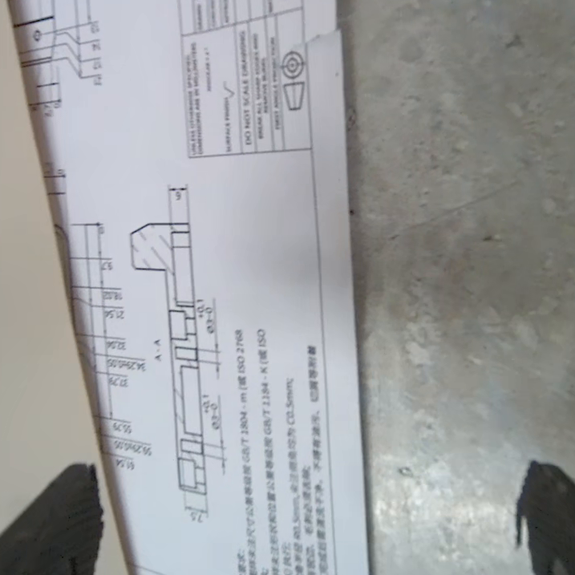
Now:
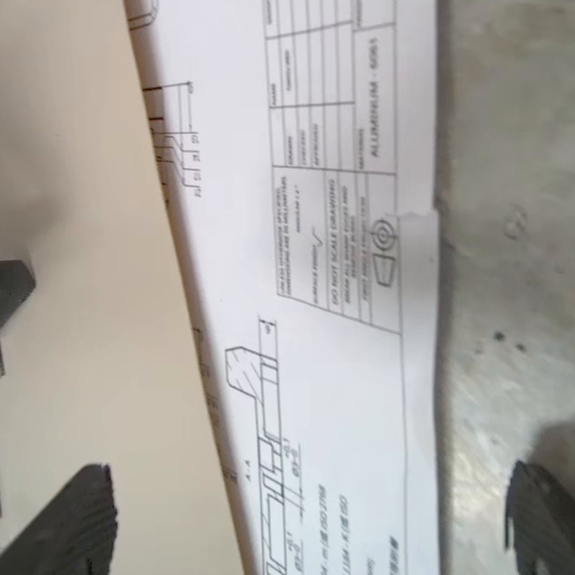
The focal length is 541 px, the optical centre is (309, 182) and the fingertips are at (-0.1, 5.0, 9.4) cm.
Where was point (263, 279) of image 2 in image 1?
[172, 148]
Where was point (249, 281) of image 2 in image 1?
[157, 154]
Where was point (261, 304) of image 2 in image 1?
[170, 173]
